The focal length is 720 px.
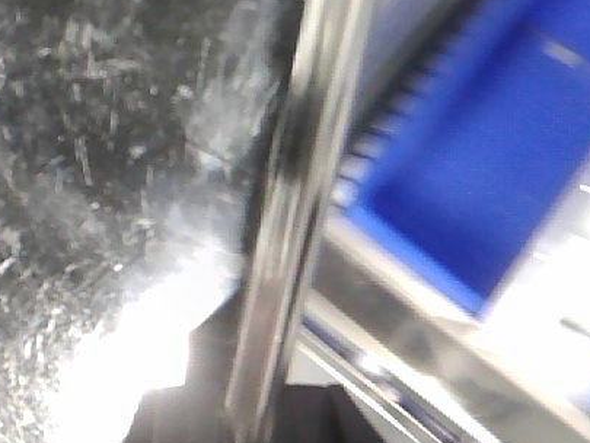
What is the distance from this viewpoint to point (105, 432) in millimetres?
176

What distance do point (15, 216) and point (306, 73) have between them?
7.6 centimetres

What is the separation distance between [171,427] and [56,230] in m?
0.086

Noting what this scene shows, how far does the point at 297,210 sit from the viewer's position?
6.20 inches

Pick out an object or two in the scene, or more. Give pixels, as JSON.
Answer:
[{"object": "blue bin", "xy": [500, 162]}]

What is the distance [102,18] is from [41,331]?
7.6 centimetres

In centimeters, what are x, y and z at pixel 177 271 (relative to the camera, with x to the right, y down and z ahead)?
(-2.7, 1.2, 16.5)

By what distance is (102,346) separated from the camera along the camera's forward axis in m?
0.171

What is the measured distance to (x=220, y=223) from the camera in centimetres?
16.2

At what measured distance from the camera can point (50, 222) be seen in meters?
0.166

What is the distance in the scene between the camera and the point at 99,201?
0.163 metres

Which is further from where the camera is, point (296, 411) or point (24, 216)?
point (24, 216)

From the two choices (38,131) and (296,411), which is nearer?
(296,411)

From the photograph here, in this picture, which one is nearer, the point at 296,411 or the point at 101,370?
the point at 296,411

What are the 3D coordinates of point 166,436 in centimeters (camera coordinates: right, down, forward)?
(-1.7, 2.8, 9.2)

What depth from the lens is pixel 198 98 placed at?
15.7cm

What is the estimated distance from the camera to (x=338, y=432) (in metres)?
0.097

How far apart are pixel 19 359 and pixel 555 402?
7.71 inches
